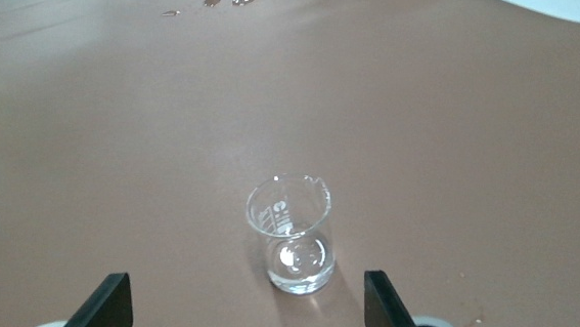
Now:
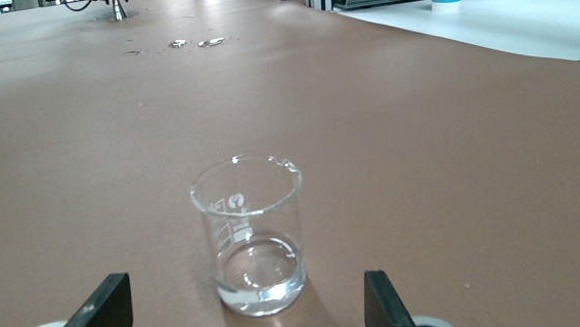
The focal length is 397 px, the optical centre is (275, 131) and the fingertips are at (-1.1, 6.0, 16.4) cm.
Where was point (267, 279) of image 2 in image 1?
[304, 268]
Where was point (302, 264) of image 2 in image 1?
[331, 254]
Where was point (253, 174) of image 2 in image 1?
[292, 188]
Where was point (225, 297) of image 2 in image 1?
[273, 278]
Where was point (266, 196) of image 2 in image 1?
[303, 204]
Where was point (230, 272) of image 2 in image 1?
[276, 259]
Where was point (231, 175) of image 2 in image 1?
[275, 189]
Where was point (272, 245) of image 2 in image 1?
[308, 242]
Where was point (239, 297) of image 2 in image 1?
[284, 280]
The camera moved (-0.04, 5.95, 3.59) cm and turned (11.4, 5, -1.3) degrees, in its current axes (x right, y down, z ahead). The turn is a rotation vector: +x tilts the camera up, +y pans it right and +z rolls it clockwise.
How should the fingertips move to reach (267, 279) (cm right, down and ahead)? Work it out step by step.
In image 1: (304, 268)
Lens distortion: small
Corrected for the turn = (304, 268) rotated by (-11.4, -5, 1.3) degrees = (266, 364)
Disparity in y = 364 - 279 = 85 px
Pixels from centre = 364 - 131 = 233 px
Depth = (focal length * move down - pixels from centre * move ahead) / disparity = (397 * 5.95 - 233 * 3.59) / 85 = (2362.15 - 836.47) / 85 = 1525.68 / 85 = 17.9 cm
Right of the camera = (x - centre x) * depth / focal length = (267 - 275) * 17.9 / 397 = -0.4 cm
Down from the camera = (y - centre y) * depth / focal length = (279 - 131) * 17.9 / 397 = 6.7 cm
Offset = (right, down, depth) - fingertips = (-0.4, 6.7, 17.9) - (-1.1, 6.0, 16.4) = (0.7, 0.7, 1.5) cm
Between the fingers? maybe
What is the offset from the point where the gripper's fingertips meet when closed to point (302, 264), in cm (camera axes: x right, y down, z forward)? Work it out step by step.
In image 1: (331, 254)
Lens distortion: small
Corrected for the turn = (331, 254) rotated by (-11.4, -5, 1.3) degrees = (295, 347)
Disparity in y = 347 - 264 = 83 px
Pixels from centre = 347 - 131 = 216 px
Depth = (focal length * move down - pixels from centre * move ahead) / disparity = (397 * 5.95 - 216 * 3.59) / 83 = (2362.15 - 775.44) / 83 = 1586.71 / 83 = 19.1 cm
Right of the camera = (x - centre x) * depth / focal length = (302 - 275) * 19.1 / 397 = 1.3 cm
Down from the camera = (y - centre y) * depth / focal length = (264 - 131) * 19.1 / 397 = 6.4 cm
Offset = (right, down, depth) - fingertips = (1.3, 6.4, 19.1) - (-1.1, 6.0, 16.4) = (2.4, 0.4, 2.7) cm
Between the fingers? no
